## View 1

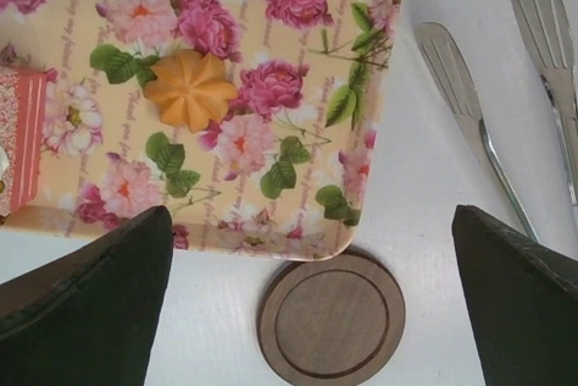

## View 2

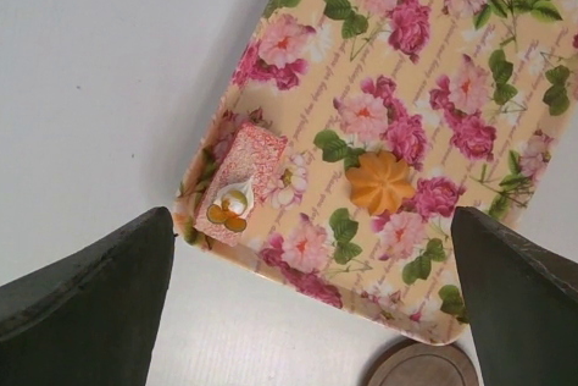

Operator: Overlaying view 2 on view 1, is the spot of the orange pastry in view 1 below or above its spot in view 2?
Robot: above
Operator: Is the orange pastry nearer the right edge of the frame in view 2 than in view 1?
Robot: yes
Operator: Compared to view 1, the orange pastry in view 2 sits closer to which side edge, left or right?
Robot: right
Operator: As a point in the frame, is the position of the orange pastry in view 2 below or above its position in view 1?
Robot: below
